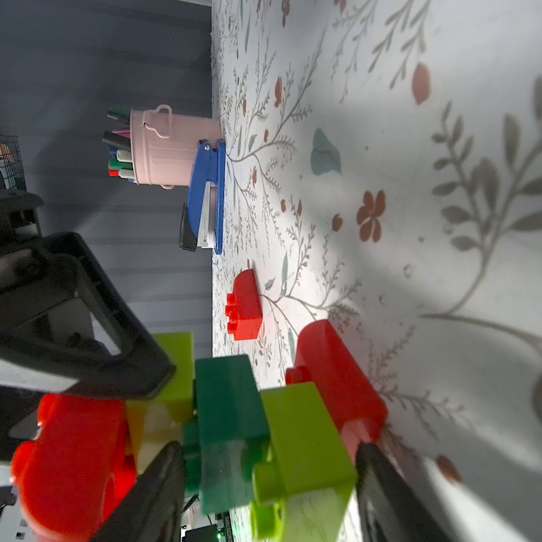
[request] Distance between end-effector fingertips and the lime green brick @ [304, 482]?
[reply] 18 mm
